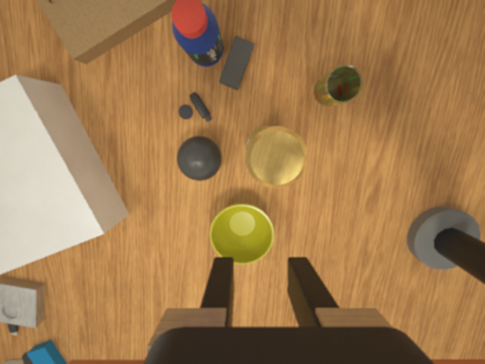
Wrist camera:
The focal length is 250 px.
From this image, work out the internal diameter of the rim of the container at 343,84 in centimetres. 3.6
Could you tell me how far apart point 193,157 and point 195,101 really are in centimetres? 8.2
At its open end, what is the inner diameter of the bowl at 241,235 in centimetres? 7.9
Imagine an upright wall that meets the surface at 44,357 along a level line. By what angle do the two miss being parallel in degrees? 89
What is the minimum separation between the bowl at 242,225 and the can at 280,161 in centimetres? 4.8
